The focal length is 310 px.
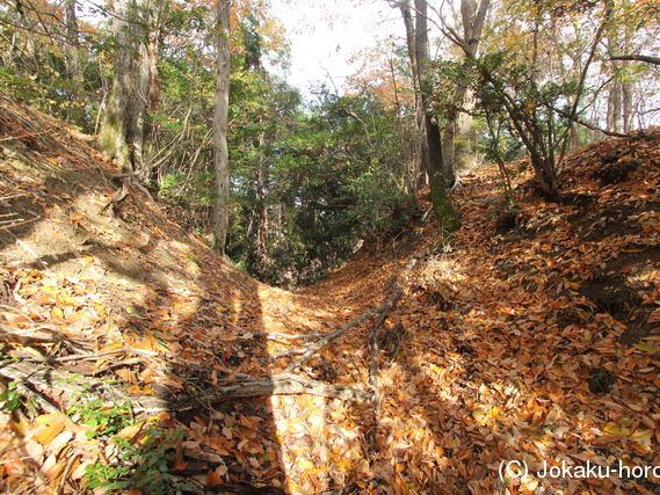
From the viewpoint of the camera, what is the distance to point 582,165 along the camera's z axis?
4843mm

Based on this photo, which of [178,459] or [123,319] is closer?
[178,459]

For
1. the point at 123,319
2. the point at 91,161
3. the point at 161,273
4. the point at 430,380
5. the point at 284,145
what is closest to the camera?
the point at 123,319

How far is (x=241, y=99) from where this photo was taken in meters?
10.7

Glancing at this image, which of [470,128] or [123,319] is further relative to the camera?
[470,128]

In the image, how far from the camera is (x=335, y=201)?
36.9 ft

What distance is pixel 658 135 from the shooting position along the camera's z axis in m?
4.55

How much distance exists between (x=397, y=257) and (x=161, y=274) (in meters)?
5.30

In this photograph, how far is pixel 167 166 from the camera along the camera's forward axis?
930 cm

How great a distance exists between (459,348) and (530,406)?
3.10 feet

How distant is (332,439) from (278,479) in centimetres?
56

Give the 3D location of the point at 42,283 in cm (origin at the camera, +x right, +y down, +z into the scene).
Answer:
(-220, 28, 248)

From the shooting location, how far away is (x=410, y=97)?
1129cm

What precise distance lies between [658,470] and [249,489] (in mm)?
2526

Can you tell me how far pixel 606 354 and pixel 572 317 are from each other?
0.55 metres

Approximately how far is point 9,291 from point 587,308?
490 centimetres

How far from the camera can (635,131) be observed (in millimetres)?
4816

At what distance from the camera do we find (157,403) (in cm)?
195

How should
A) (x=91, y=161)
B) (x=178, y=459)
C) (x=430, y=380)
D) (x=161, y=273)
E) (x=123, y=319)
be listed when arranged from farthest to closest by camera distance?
(x=91, y=161) → (x=161, y=273) → (x=430, y=380) → (x=123, y=319) → (x=178, y=459)

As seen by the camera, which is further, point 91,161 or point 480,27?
point 480,27

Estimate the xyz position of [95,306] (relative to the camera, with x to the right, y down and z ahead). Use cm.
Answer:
(-184, 47, 253)

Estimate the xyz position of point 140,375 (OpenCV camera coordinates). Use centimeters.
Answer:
(-123, 84, 209)

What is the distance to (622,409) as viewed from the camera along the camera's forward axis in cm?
217
